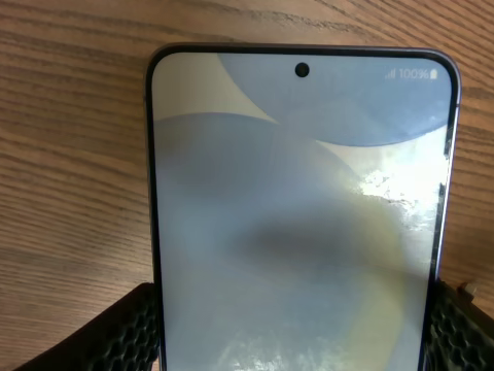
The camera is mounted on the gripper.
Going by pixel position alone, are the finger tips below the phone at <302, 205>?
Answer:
yes
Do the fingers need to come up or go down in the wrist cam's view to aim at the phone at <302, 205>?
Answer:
up
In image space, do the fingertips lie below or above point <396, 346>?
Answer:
above
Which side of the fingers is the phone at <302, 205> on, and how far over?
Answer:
right 0.6 cm
